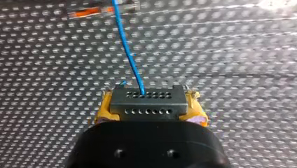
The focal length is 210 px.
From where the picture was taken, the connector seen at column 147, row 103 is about 4.7 in away.
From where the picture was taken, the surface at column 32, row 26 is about 13.6 in away.
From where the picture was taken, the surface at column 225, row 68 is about 12.8 in away.
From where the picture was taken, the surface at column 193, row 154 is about 2.9 in away.
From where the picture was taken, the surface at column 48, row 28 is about 13.5 in away.
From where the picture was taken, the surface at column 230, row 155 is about 15.2 in away.
